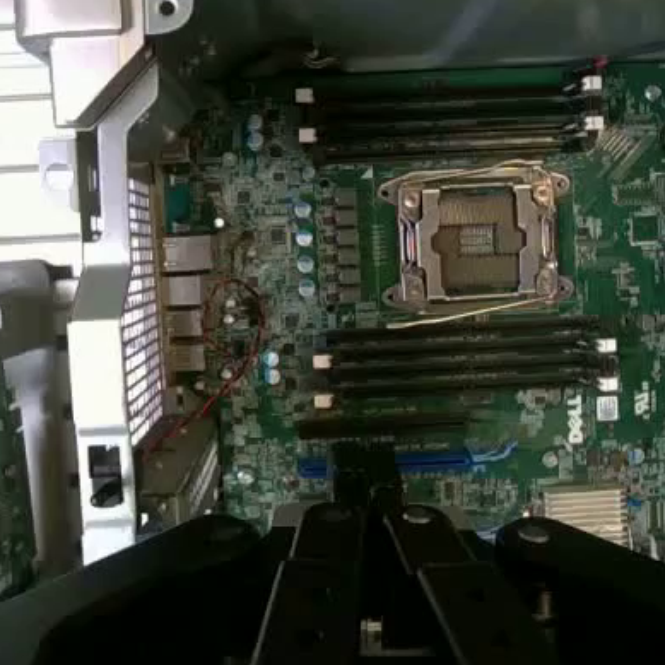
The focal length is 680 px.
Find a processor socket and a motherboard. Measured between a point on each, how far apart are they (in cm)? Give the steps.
Processor socket: pixel (477, 226), depth ≈ 35.6 cm
Motherboard: pixel (428, 260), depth ≈ 35.0 cm
Difference across the image ≈ 3.3 cm
Depth difference = 35.6 − 35.0 = 0.6 cm
Distance = √(difference across the image² + depth difference²) = √(3.3² + 0.6²) = 3.4 cm
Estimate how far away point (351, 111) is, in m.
0.353
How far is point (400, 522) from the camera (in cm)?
11.0
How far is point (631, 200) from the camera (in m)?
0.357
